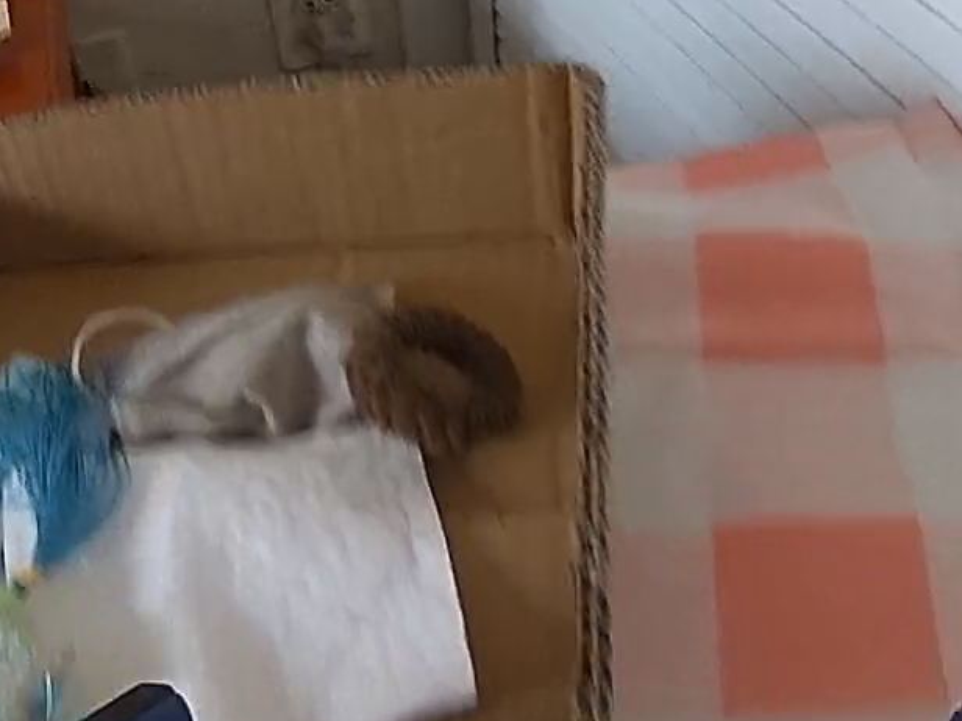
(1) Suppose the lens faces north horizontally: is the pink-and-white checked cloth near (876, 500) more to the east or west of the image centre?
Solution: East
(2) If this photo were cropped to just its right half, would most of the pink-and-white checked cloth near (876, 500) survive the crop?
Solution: Yes
